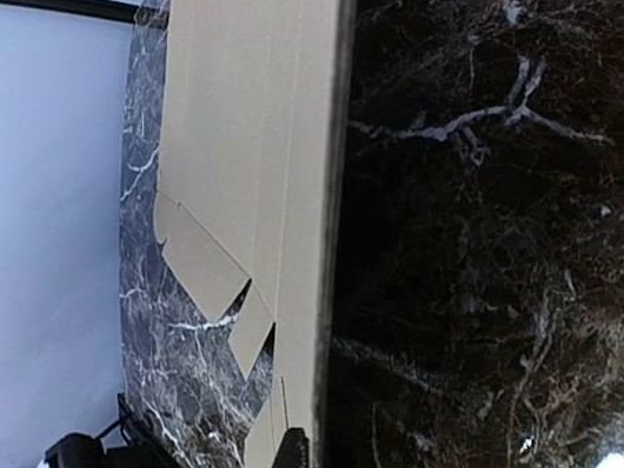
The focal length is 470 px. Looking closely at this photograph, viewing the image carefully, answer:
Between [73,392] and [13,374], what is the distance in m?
0.12

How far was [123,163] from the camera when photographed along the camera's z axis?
74.3 centimetres

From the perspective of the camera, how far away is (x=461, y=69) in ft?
0.70

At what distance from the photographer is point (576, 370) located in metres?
0.17

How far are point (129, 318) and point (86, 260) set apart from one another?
154 mm

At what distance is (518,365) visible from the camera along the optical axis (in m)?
0.19

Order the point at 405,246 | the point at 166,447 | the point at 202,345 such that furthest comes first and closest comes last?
the point at 166,447, the point at 202,345, the point at 405,246

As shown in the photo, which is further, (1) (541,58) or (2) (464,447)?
(2) (464,447)

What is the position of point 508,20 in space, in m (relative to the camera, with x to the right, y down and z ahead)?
(0.091, -0.097, 0.189)

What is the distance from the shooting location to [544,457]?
0.17 metres

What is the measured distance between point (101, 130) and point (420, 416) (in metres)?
0.77

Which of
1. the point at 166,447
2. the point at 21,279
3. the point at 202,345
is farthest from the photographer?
the point at 21,279

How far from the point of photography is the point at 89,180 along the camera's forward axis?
30.61 inches

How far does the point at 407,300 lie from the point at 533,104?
11.7 cm

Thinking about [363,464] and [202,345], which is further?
[202,345]

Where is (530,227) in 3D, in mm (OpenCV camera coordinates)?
(92, -2, 185)

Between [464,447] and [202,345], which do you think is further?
[202,345]

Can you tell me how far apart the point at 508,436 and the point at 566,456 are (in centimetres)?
3.0

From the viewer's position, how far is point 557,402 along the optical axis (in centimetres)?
17.1

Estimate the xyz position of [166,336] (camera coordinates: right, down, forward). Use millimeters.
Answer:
(-178, 126, 553)

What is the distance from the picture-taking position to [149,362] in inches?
24.06

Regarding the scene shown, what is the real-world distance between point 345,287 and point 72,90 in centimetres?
72.3

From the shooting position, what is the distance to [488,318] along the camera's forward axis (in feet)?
0.66
